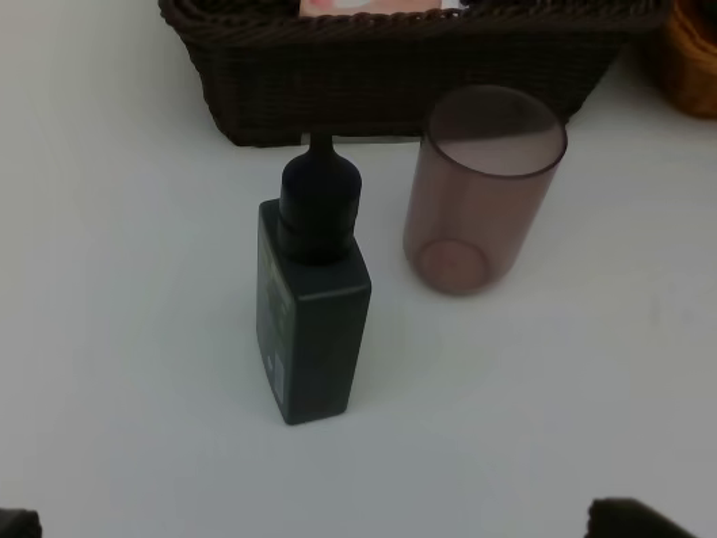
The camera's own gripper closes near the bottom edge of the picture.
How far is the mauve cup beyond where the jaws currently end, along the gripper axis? Approx. 31 cm.
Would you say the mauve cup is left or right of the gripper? Pretty sure it's right.
